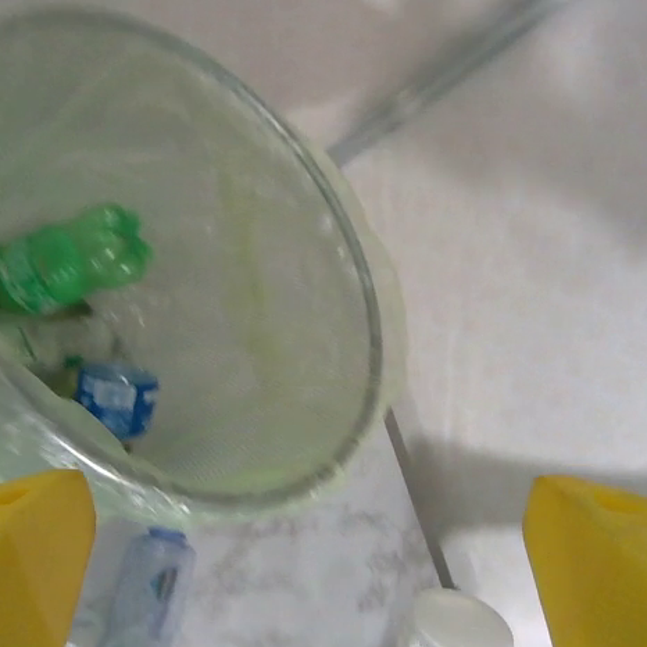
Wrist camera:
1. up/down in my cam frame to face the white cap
down
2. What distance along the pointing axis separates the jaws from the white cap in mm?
53
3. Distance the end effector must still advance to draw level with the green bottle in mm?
285
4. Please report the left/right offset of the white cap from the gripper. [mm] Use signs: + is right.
+54
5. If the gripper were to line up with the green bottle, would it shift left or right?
left
